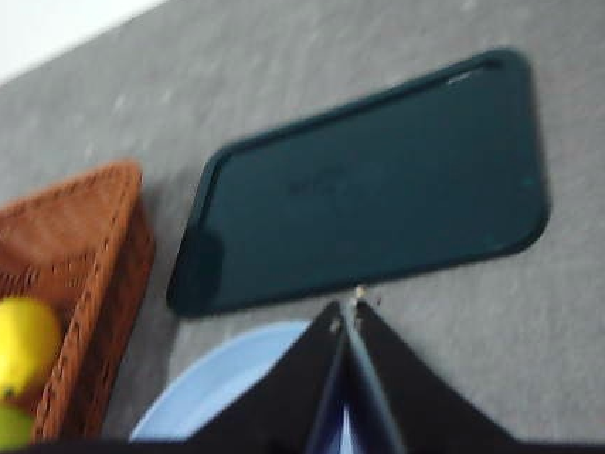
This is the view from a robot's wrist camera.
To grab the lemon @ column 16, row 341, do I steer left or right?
left
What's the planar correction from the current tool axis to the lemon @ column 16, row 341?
218mm left, then 171mm down
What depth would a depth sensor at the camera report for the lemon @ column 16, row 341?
roughly 422mm
